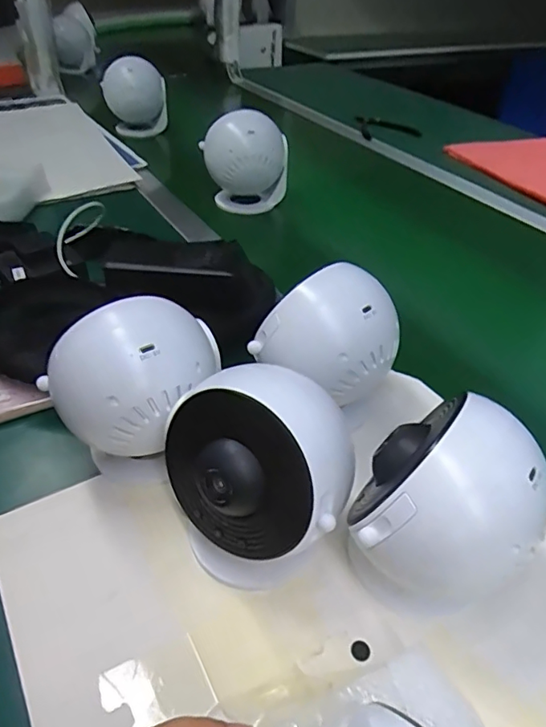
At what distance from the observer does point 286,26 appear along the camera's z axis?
6.550ft

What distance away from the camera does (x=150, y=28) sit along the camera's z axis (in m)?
2.05

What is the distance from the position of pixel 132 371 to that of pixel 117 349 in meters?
0.02

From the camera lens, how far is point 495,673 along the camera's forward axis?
29.1 cm

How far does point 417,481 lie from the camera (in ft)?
0.82

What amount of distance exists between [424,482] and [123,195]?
0.65m

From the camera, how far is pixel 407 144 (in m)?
1.04

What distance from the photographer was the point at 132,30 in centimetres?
198.0

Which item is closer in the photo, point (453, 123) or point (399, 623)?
point (399, 623)

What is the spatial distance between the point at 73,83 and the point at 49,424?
4.108 ft

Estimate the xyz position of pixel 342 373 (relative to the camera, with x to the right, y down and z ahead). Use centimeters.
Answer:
(4.7, 0.7, 36.2)

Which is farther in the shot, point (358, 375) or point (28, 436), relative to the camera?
point (28, 436)

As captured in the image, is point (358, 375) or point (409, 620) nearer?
point (409, 620)

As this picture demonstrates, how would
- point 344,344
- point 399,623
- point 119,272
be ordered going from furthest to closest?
point 119,272, point 344,344, point 399,623

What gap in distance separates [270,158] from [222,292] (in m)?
0.28

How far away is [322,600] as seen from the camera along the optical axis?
31.4cm

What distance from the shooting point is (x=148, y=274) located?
0.51m

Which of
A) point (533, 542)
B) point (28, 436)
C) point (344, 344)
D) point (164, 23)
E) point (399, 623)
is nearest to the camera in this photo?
point (533, 542)

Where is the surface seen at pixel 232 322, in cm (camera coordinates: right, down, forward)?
(-4.1, -4.1, 54.7)

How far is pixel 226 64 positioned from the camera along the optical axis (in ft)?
4.28

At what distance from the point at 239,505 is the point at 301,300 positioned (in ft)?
0.48

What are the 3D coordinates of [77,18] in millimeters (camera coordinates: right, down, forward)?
(-547, -968, 1501)

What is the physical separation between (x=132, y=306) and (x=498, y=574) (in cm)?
25.3
